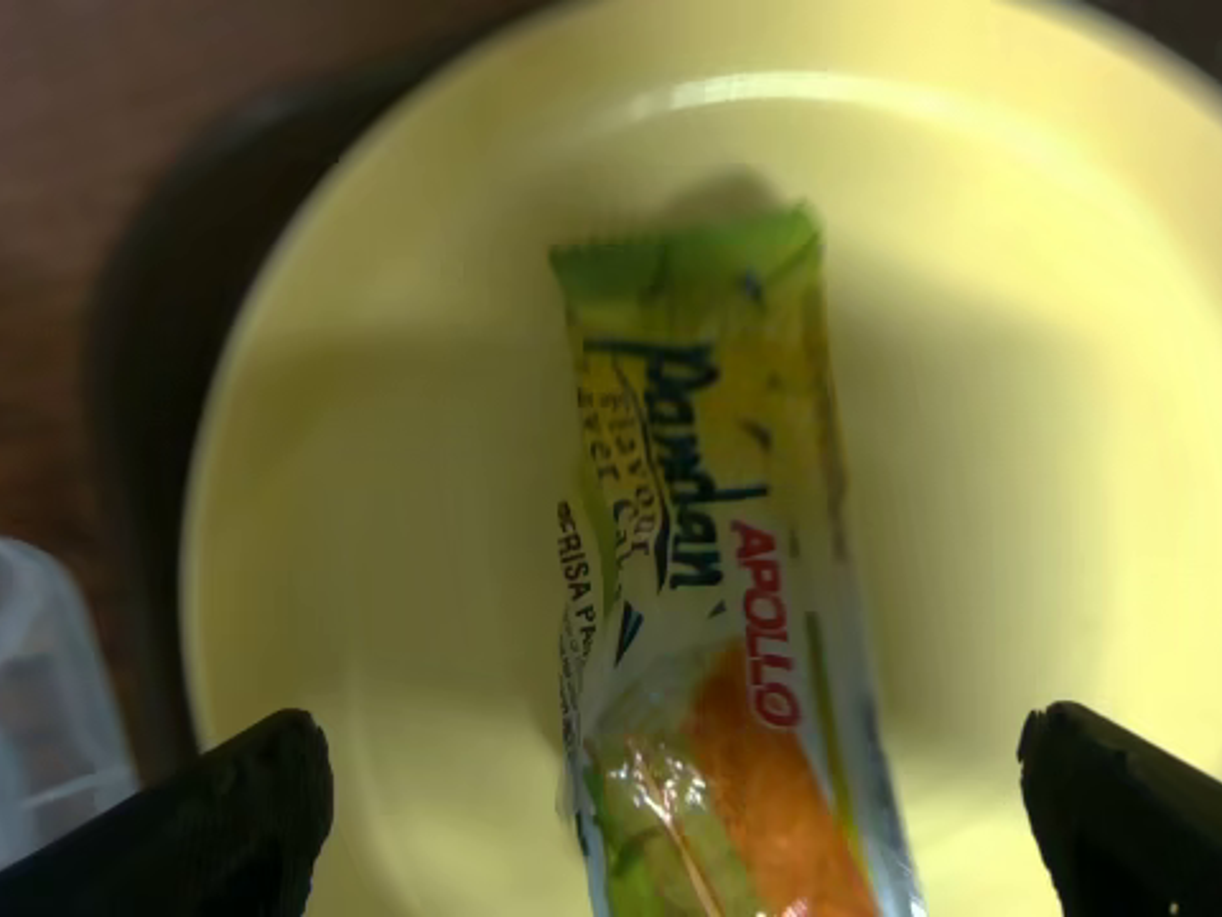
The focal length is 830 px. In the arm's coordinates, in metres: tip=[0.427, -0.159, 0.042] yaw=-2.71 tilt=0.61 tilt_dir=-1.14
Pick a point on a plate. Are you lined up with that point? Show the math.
Plate: at (1159, 518)
Where the gripper would land, going straight down: (663, 716)
Error right in the picture ≈ 0.080 m
Error up in the picture ≈ 0.030 m
Picture right, in the arm's axes = (cos(yaw), sin(yaw)) = (cos(-2.71), sin(-2.71)) = (-0.908, -0.418)
Picture up, in the arm's axes = (-sin(yaw), cos(yaw)) = (0.418, -0.908)
Move = error right × picture right + error up × picture up = 0.080 × (-0.908, -0.418) + 0.030 × (0.418, -0.908) = (-0.060, -0.061) m
Goal = tip + move = (0.427, -0.159) + (-0.060, -0.061) = (0.367, -0.220) m
Distance to move = √((-0.060)² + (-0.061)²) = 0.086 m
Lined up (within 0.02 m)? 0.086 ≥ 0.02, so no
